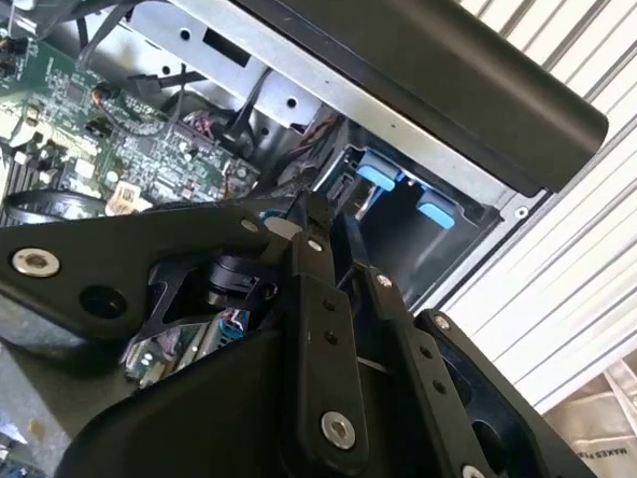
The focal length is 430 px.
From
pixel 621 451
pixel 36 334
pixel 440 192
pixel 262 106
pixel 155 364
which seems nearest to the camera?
pixel 36 334

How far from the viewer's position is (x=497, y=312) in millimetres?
395

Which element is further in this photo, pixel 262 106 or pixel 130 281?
pixel 262 106

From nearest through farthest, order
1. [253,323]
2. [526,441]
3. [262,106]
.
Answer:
[526,441], [253,323], [262,106]

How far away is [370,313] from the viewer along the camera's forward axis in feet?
0.359

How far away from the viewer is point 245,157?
32.1 cm

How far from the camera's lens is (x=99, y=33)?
16.1 cm

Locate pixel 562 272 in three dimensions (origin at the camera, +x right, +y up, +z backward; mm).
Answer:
(211, -29, -370)

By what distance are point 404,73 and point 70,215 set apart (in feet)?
0.539

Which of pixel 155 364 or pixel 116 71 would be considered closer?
pixel 116 71

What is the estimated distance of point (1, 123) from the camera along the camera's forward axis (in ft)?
1.035

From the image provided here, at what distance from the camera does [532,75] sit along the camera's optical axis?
148mm

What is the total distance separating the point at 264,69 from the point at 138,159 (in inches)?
6.28

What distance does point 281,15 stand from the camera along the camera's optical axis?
13.9 centimetres

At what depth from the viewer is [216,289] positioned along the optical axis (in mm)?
104

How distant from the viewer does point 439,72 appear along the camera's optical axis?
144 millimetres

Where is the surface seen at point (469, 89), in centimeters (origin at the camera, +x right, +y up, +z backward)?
(5.2, 5.1, -14.6)

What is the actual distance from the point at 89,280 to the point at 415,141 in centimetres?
12.1

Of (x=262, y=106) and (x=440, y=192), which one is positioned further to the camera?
(x=262, y=106)

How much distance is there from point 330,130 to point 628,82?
0.740 ft

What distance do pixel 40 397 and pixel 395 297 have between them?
0.087 metres

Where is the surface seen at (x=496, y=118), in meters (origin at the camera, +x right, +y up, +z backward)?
(0.062, 0.042, -0.150)

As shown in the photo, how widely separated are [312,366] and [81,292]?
0.129 ft
